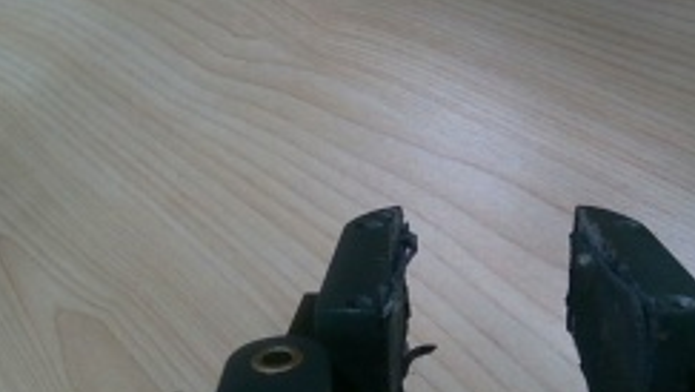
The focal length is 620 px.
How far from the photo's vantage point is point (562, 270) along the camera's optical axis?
0.532 feet

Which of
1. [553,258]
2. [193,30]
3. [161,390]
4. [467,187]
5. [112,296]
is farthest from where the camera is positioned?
[193,30]

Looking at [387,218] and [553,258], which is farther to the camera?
[553,258]

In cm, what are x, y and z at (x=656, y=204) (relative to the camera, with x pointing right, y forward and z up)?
(8.3, 15.8, -0.2)

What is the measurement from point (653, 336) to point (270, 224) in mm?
163

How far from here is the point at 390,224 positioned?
3.92 inches

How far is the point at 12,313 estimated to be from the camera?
26.0 cm

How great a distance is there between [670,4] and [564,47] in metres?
0.034

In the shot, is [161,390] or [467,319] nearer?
[467,319]

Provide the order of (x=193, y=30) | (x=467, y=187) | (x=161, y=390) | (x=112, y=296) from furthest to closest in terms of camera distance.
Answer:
(x=193, y=30) → (x=112, y=296) → (x=161, y=390) → (x=467, y=187)

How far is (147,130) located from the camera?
0.270 metres

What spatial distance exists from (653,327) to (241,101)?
206 mm

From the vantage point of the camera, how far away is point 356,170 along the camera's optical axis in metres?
0.210

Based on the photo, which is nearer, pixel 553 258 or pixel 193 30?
pixel 553 258

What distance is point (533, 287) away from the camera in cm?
16.4

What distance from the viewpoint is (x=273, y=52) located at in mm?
255

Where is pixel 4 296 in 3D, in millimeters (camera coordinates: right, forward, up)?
(-135, 267, -40)

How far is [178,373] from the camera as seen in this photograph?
0.209m

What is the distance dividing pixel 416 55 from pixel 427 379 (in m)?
0.112

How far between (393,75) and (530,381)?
11.6cm

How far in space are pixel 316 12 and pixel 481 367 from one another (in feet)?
0.514

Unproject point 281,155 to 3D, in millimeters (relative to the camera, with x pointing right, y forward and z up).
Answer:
(-22, 229, 14)

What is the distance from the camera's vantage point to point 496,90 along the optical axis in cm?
19.8
